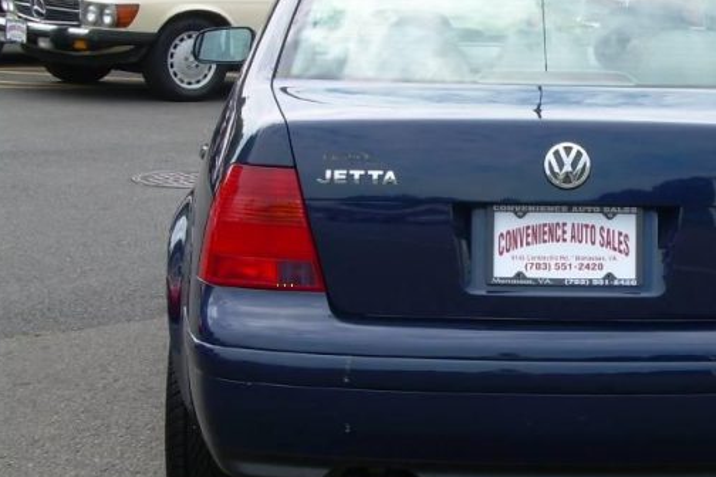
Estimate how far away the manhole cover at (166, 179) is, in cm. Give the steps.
Edges: (131, 178), (194, 181)
Actual size ≈ 36.5 cm
Apparent size = √((194 − 131)² + (181 − 178)²) = 63 px
Focal length ≈ 1670 px
Depth = focal length × actual size / apparent size = 1670 × 36.5 / 63 = 967.5 cm
